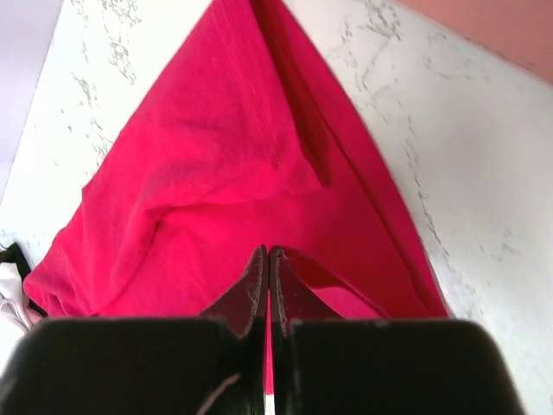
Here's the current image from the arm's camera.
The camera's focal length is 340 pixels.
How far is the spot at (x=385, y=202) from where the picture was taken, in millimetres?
162 millimetres

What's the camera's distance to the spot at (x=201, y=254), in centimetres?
26.6 centimetres

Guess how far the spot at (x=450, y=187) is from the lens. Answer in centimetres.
14.4 centimetres

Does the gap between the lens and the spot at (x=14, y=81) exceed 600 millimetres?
No

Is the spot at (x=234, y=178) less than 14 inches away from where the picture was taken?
Yes

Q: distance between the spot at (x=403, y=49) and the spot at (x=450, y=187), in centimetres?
6.3 centimetres

